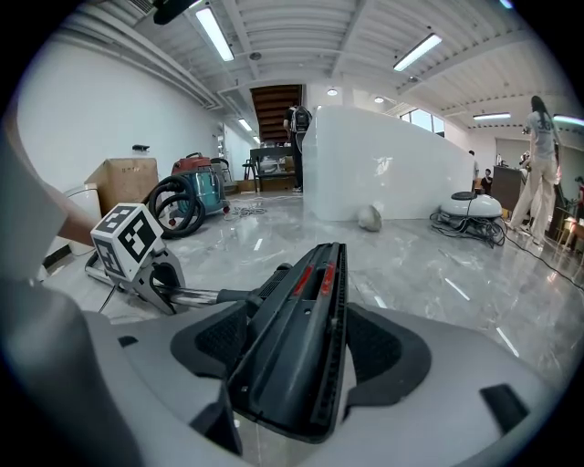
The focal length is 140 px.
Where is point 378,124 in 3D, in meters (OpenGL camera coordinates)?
(0.413, 0.536, -0.503)

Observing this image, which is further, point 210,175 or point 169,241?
point 210,175

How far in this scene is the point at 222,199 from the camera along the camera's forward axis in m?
1.00

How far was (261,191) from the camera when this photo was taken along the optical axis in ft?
9.61

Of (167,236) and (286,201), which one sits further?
(286,201)

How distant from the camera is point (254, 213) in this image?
3.032 ft

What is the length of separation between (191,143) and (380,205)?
3885 millimetres

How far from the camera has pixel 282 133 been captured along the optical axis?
4.05 m

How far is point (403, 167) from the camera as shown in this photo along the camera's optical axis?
58.5 cm

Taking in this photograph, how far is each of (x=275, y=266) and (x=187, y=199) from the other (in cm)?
69.6

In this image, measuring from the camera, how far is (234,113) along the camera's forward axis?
3.48 meters

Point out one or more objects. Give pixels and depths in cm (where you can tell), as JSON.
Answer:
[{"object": "teal machine", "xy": [208, 187], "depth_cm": 80.4}, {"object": "white wall", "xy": [83, 110]}, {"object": "dark staircase", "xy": [275, 108], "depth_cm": 317.7}, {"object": "cardboard box", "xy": [123, 180]}, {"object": "big white partition", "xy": [383, 165], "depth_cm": 58.2}, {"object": "coiled black hose", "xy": [174, 209], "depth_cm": 79.6}]

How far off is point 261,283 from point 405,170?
877mm

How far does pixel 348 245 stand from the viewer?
43.4 centimetres

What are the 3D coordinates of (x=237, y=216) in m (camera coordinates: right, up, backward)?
(-0.373, 0.117, -0.879)

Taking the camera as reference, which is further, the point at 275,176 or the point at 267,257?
the point at 275,176

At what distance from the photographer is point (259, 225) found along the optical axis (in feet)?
2.20

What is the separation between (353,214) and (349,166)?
0.24 m
